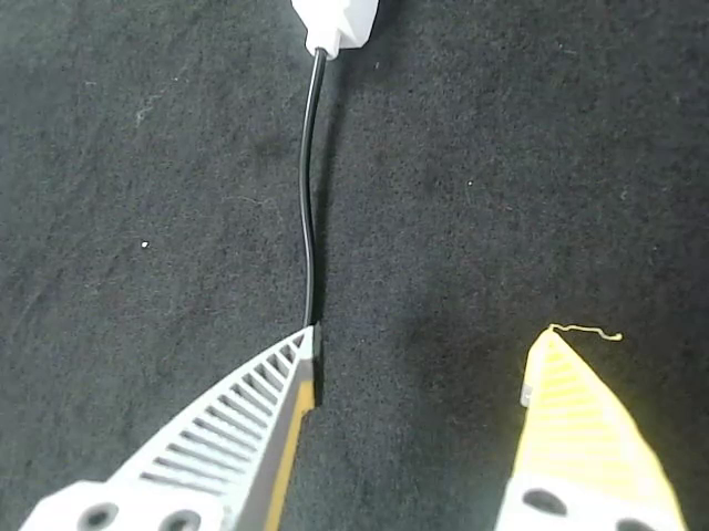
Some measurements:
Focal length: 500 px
Ranking the spot at pixel <579, 82> and the spot at pixel <42, 466> by depth, the farther comes out as the spot at pixel <42, 466>.
Between the spot at pixel <653, 493> and the spot at pixel <517, 304>, the one closer to the camera is the spot at pixel <653, 493>.
The spot at pixel <75, 428> is at a depth of 19 cm.
The actual distance between the spot at pixel <579, 82> and the spot at pixel <653, 493> is close to 12 cm.
From where the picture was taken, the spot at pixel <504, 253> is about 15 cm away.
The camera sees the spot at pixel <625, 136> at a depth of 15 cm.
The 3D distance between the spot at pixel <504, 253> and the spot at pixel <625, 136> comes to 5 cm.
